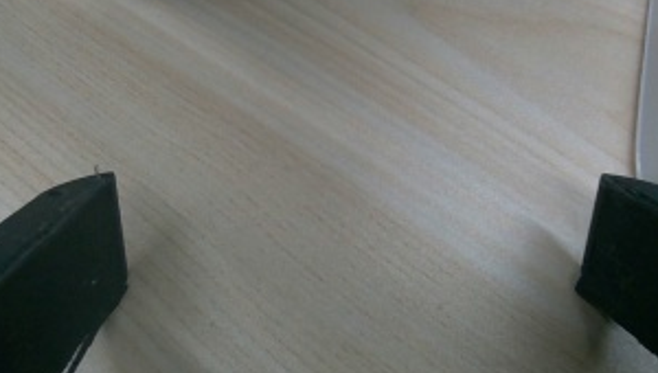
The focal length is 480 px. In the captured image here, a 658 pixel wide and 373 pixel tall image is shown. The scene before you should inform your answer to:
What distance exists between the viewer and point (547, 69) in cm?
12.0

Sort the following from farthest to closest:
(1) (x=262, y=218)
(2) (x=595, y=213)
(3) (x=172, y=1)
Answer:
(3) (x=172, y=1)
(1) (x=262, y=218)
(2) (x=595, y=213)

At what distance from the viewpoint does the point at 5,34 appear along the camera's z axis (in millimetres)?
120

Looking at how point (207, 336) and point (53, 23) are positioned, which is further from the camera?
point (53, 23)

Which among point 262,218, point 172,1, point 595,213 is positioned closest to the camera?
point 595,213

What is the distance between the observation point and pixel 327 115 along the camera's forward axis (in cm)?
11.3

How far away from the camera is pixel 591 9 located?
0.421ft

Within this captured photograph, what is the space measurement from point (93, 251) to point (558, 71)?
0.112 meters

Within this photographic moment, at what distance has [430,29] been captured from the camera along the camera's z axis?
0.407 ft

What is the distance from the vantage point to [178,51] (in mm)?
119

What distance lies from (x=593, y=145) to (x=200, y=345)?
0.096 m

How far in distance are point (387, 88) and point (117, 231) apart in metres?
0.070

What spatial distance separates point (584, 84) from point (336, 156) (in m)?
0.065

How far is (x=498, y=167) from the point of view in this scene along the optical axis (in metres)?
0.108

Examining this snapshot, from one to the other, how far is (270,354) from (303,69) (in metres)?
0.067

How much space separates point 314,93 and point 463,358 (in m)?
0.066

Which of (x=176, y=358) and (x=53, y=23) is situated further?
(x=53, y=23)

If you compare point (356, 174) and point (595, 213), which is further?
point (356, 174)

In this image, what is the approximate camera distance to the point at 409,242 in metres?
0.101

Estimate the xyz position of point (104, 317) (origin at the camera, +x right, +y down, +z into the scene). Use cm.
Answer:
(-3.6, 2.1, 7.5)

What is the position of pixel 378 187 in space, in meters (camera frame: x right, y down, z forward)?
(0.011, 0.000, 0.106)

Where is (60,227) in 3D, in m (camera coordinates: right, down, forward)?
(-0.037, 0.005, 0.064)

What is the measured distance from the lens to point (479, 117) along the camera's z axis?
0.373ft
